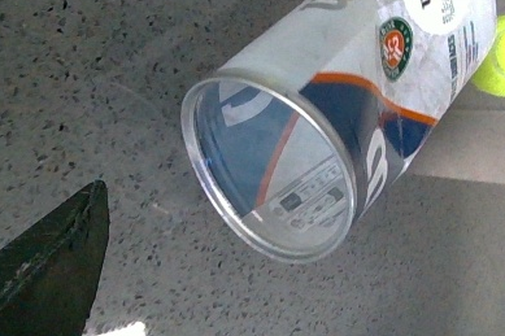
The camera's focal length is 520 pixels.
In the photo, does the can at pixel 344,139 appear to the left of the hand?
Answer:
no
How far must the end effector move forward until its tips are level with the can at pixel 344,139, in inches? No need to be exact. Just the number.
Answer:
2
